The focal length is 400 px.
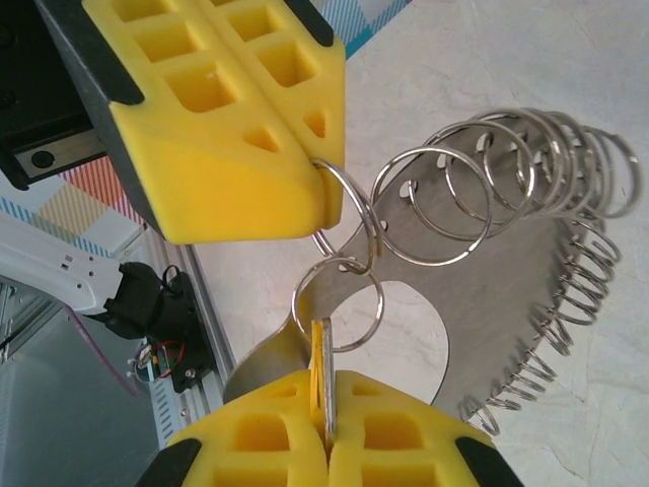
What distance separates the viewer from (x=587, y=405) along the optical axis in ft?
1.030

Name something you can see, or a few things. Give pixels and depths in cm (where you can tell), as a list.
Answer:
- key [319,350]: 7.2 cm
- keyring [507,305]

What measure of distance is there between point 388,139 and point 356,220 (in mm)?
136

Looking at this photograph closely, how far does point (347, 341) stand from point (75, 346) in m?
0.566

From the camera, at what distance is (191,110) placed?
0.248ft

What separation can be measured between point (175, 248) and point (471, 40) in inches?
23.21

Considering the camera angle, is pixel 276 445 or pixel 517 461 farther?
pixel 517 461

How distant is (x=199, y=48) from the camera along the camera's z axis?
0.253ft

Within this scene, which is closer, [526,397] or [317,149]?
[317,149]

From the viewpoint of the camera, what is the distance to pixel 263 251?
596 millimetres

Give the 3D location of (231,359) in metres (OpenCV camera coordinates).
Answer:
(-0.117, 0.152, 0.527)

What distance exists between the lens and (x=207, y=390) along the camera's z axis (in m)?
0.524

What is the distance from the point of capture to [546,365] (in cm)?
33.9

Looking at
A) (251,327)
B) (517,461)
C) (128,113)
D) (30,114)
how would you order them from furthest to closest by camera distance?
(251,327), (517,461), (30,114), (128,113)

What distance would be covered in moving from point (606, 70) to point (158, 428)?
707mm

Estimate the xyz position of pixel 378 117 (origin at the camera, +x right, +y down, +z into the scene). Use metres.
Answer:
(0.090, -0.195, 0.607)

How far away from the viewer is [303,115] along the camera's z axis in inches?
3.00

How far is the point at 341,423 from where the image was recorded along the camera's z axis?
6.8 cm
